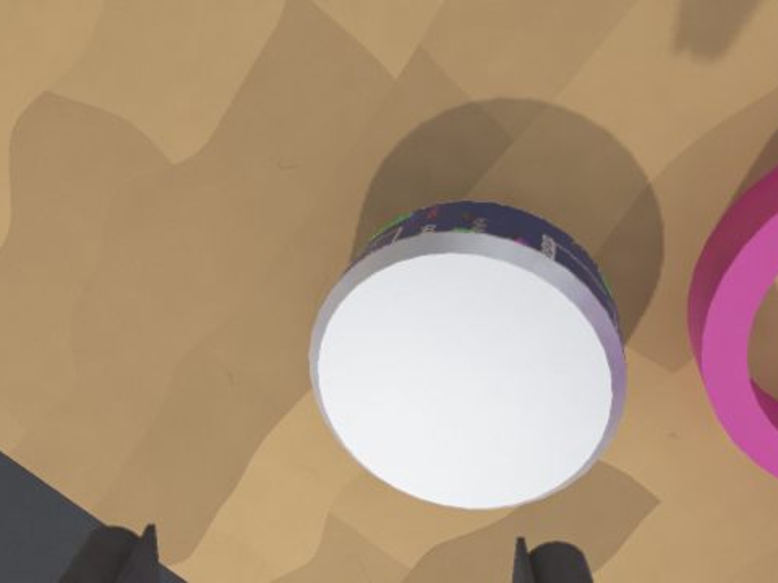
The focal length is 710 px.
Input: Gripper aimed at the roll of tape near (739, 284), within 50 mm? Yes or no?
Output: no
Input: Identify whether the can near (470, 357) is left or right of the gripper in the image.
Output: I'm going with right.
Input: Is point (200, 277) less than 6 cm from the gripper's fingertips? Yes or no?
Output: no
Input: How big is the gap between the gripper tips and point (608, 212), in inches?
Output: Estimated at 4.7 in.
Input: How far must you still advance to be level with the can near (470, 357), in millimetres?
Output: 63 mm ahead.
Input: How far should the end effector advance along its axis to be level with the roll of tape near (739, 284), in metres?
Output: Something like 0.060 m.
